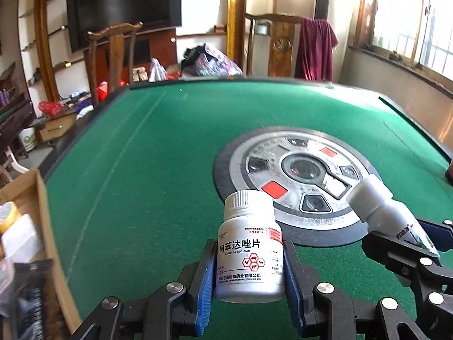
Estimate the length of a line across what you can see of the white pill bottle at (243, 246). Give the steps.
Actual size ~ 3.2 cm
Edge pixels: (217, 246), (282, 246)
Size in pixels = 282 - 217 = 65 px
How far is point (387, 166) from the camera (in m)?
0.298
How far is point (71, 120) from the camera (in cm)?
159.3
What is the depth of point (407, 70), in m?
1.024
